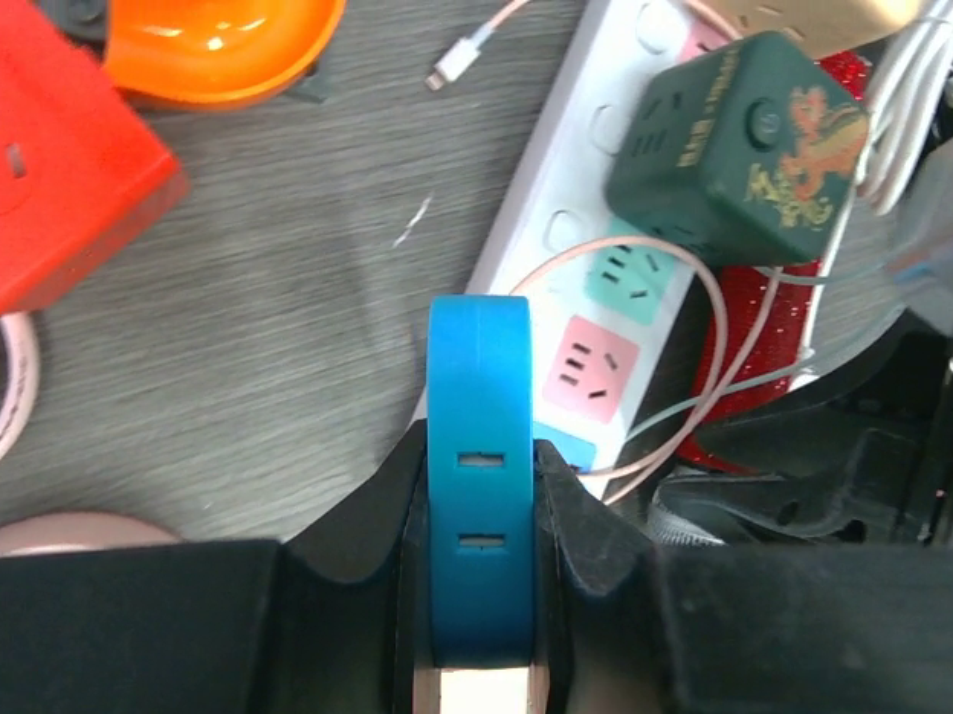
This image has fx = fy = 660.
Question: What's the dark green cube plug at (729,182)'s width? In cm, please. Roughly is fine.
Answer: 7 cm, roughly.

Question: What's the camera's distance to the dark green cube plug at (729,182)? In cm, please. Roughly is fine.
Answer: It's roughly 19 cm from the lens.

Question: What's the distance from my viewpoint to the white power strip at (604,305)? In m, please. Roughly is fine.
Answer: About 0.25 m from the camera.

